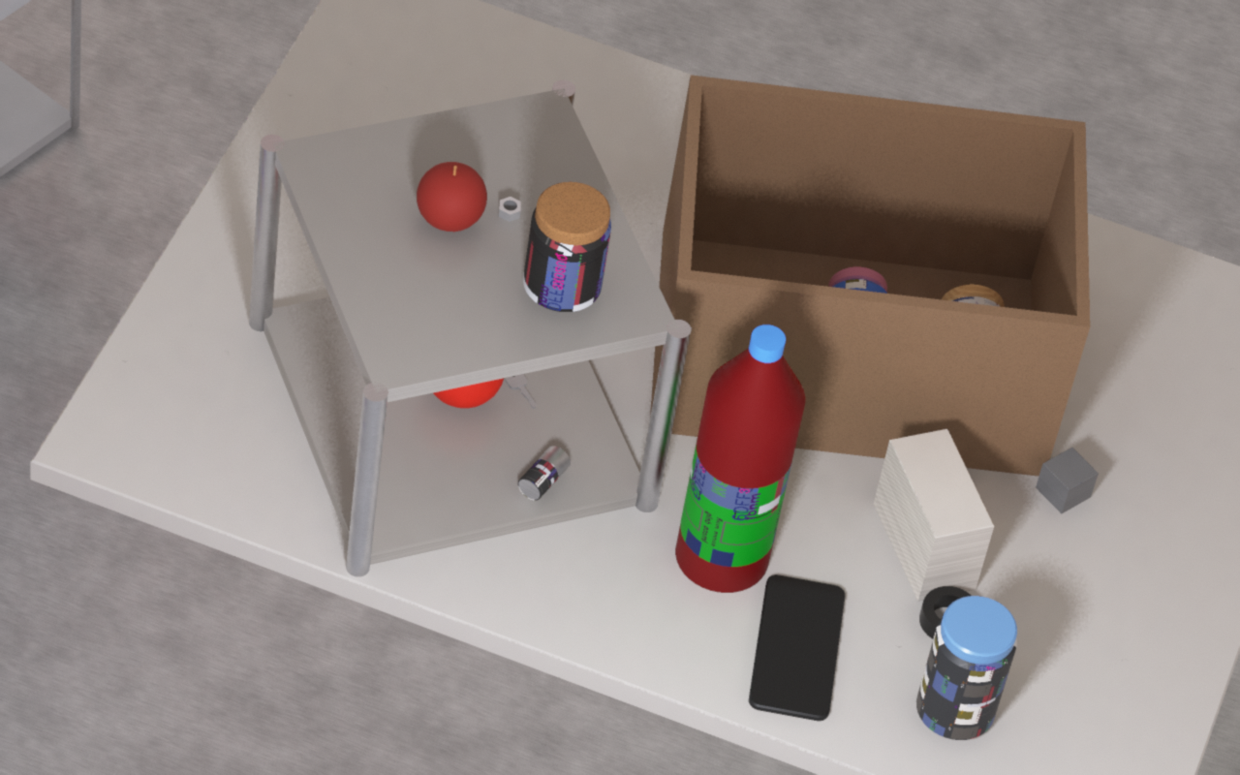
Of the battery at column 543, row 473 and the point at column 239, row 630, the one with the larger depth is the point at column 239, row 630.
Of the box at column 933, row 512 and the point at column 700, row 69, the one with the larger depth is the point at column 700, row 69.
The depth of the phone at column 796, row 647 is 3.74m.
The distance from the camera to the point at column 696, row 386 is 3.84m.
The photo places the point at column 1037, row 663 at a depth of 3.77m.
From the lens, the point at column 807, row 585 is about 3.78m away.
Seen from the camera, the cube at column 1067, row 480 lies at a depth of 3.86m.
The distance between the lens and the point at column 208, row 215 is 4.01m.
